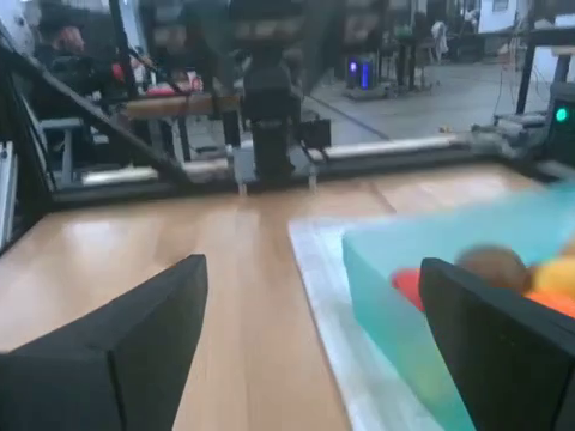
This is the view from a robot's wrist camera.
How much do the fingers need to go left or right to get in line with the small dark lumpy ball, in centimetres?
14.3 cm to the right.
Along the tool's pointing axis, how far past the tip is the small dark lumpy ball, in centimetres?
Something like 15.2 cm.
